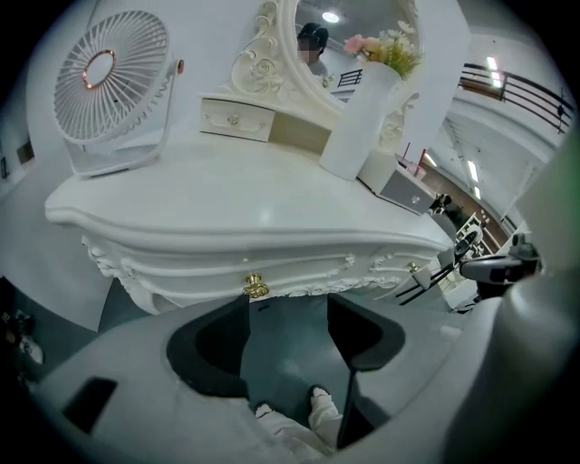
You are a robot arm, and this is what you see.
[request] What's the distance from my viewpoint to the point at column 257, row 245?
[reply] It's roughly 3.9 in from the lens.
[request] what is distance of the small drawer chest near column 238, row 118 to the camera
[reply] 9.7 in.
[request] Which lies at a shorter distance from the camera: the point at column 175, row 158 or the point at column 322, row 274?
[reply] The point at column 175, row 158 is closer to the camera.
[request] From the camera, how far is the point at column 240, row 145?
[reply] Around 9.4 in.
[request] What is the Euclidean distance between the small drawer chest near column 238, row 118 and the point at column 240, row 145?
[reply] They're about 3.2 in apart.
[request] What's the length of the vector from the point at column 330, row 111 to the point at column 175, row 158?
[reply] Around 17.5 in.
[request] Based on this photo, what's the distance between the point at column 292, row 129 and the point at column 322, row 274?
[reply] ~14.3 in
